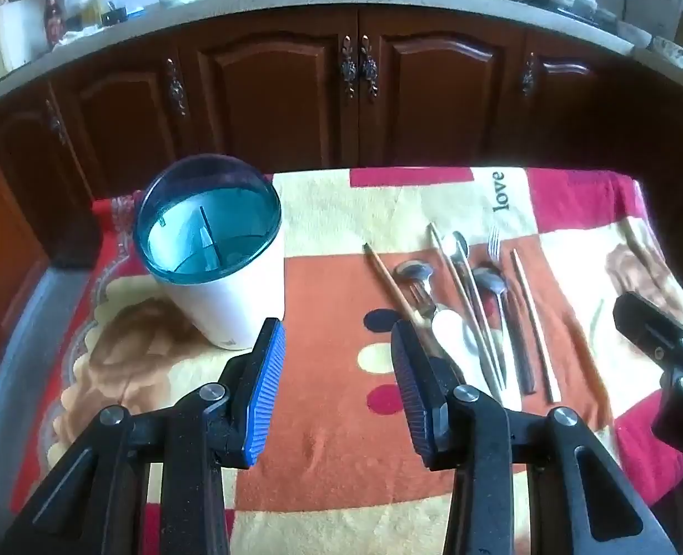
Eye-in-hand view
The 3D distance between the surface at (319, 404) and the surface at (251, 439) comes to 21.0 cm.
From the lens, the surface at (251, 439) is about 7.4 cm away.
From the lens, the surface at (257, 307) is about 27.0 cm away.
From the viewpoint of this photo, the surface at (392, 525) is 20.3 cm away.
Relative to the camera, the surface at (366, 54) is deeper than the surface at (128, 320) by 28.6 cm.
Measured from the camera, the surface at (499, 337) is 30.6 cm away.
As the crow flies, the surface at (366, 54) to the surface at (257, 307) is 61.7 cm.
